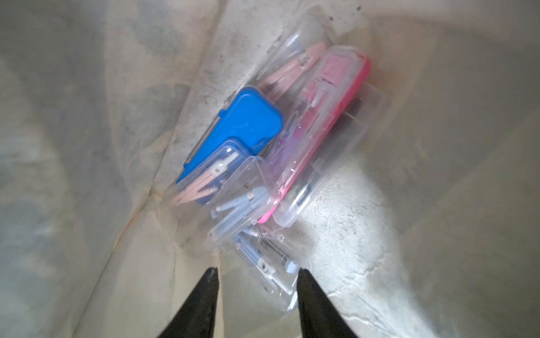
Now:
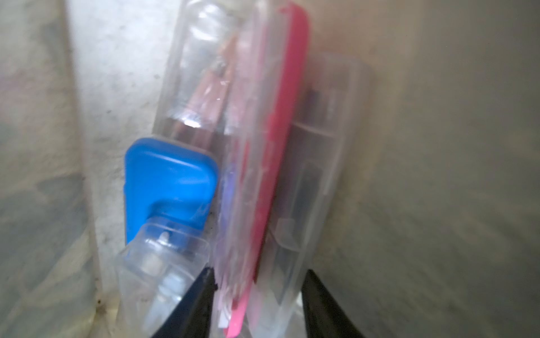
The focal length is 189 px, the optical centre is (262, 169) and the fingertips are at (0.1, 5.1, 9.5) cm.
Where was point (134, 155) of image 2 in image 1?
[243, 95]
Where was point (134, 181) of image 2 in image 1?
[235, 111]
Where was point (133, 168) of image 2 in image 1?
[238, 103]
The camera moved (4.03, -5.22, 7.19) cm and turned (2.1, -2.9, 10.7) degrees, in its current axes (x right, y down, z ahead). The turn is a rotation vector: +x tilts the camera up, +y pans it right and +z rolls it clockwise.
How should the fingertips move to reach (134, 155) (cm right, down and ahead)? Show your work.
In image 1: (243, 95)
Lens distortion: small
Without the rotation = (243, 95) rotated by (-2.1, 2.9, -10.7) degrees = (240, 107)
Disparity in x = 240 − 134 = 106 px
Pixels from centre = 240 − 262 = -22 px
Depth = (focal length × move right − pixels from centre × move ahead) ÷ disparity = (189 × 4.03 − (-22) × 7.19) ÷ 106 = (761.67 − (-158.18)) ÷ 106 = 919.85 ÷ 106 = 8.7 cm
Right of the camera = (x − centre x) × depth ÷ focal length = (134 − 262) × 8.7 ÷ 189 = -5.9 cm
Down from the camera = (y − centre y) × depth ÷ focal length = (155 − 169) × 8.7 ÷ 189 = -0.6 cm
From the fingertips = (right, down, depth) − fingertips = (-5.9, -0.6, 8.7) − (0.1, 5.1, 9.5) = (-6.0, -5.7, -0.8) cm
Between the fingers? no
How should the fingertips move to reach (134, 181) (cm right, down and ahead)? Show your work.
In image 1: (235, 111)
Lens distortion: small
Without the rotation = (235, 111) rotated by (-2.1, 2.9, -10.7) degrees = (235, 124)
Disparity in x = 235 − 134 = 101 px
Pixels from centre = 235 − 262 = -27 px
Depth = (focal length × move right − pixels from centre × move ahead) ÷ disparity = (189 × 4.03 − (-27) × 7.19) ÷ 101 = (761.67 − (-194.13)) ÷ 101 = 955.8 ÷ 101 = 9.5 cm
Right of the camera = (x − centre x) × depth ÷ focal length = (134 − 262) × 9.5 ÷ 189 = -6.4 cm
Down from the camera = (y − centre y) × depth ÷ focal length = (181 − 169) × 9.5 ÷ 189 = 0.6 cm
From the fingertips = (right, down, depth) − fingertips = (-6.4, 0.6, 9.5) − (0.1, 5.1, 9.5) = (-6.5, -4.5, 0.0) cm
Between the fingers? no
